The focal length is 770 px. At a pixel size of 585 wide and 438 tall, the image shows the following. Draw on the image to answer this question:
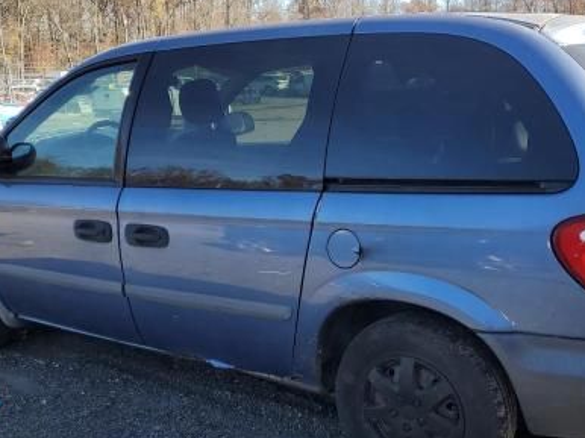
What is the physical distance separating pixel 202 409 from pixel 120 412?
1.40 ft

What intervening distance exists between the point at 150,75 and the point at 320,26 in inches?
37.9

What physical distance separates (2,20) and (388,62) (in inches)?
3103

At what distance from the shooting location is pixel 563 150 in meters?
2.59

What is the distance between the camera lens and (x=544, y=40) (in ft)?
9.24

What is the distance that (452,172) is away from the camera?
9.28 feet

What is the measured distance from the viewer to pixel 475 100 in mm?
2854

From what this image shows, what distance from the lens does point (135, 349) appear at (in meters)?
4.79

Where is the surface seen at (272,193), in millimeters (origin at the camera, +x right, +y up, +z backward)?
(-85, 108, -3270)

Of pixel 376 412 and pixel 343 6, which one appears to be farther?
pixel 343 6

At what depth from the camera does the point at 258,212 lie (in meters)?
3.27

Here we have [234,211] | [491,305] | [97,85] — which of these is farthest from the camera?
[97,85]

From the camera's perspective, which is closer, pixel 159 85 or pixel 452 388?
pixel 452 388

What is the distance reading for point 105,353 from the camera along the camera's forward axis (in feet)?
15.7

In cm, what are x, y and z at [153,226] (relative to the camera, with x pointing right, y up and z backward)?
(-65, -4, -364)

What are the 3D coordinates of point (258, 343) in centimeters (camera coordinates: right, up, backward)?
(-15, -56, -343)

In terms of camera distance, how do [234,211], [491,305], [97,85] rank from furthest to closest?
1. [97,85]
2. [234,211]
3. [491,305]

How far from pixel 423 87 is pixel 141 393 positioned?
7.55 feet

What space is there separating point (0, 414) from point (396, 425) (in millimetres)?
2200

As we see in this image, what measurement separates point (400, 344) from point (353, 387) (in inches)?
12.7

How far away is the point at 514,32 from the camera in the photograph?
2.86 metres

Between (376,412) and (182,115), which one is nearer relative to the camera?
(376,412)

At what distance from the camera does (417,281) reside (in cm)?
283
